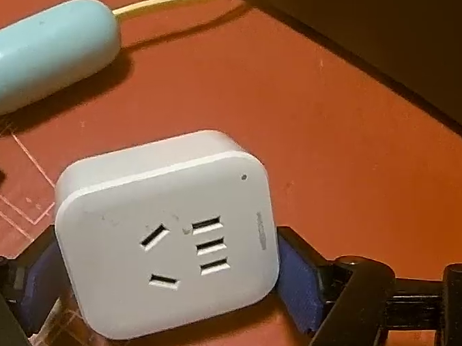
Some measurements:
how wide would u say the white socket adapter is
A: 0.050 meters
B: 0.095 meters
A
Please report the distance between the lens and the white socket adapter.
A: 0.072 meters
B: 0.114 meters
C: 0.046 meters
B
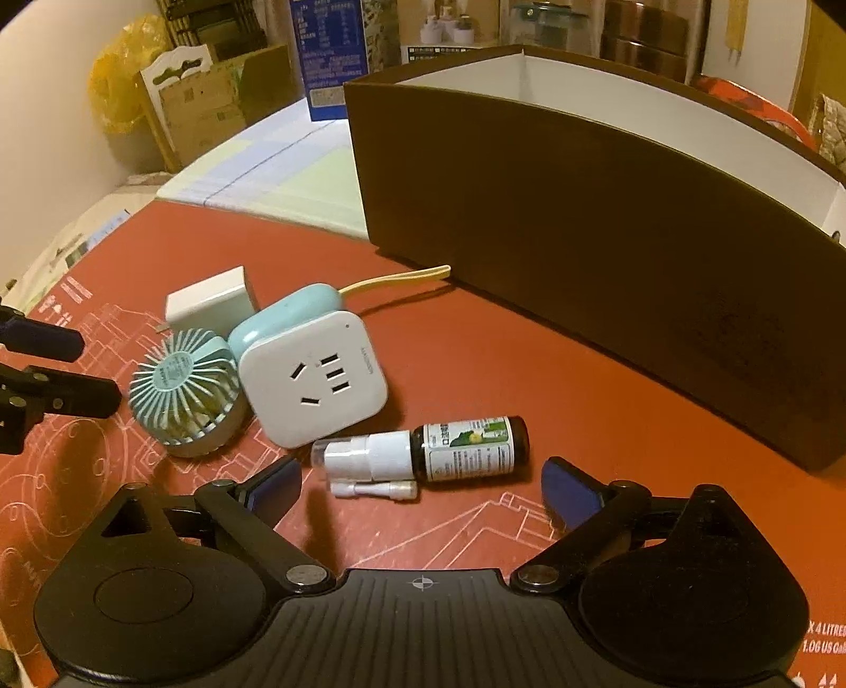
how wide would u say the socket cube is
A: 0.030 meters
B: 0.009 meters
C: 0.016 meters
D: 0.056 meters
D
Please report the distance between the lens and the spray bottle.
A: 0.152 meters
B: 0.258 meters
A
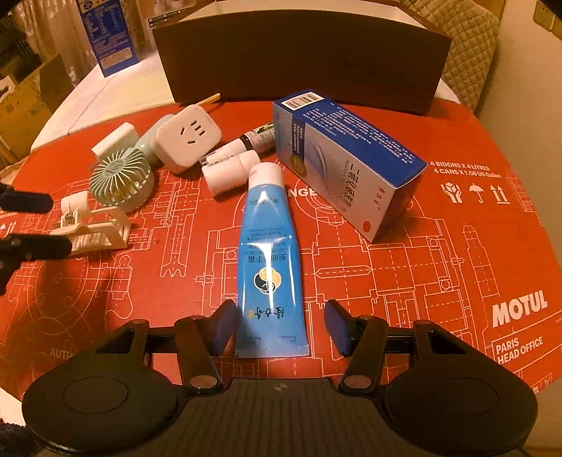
how wide would u say the blue tube is
A: 0.061 meters
B: 0.042 meters
B
Please report the distance between the lens and the blue tube.
A: 0.172 meters
B: 0.111 meters
A
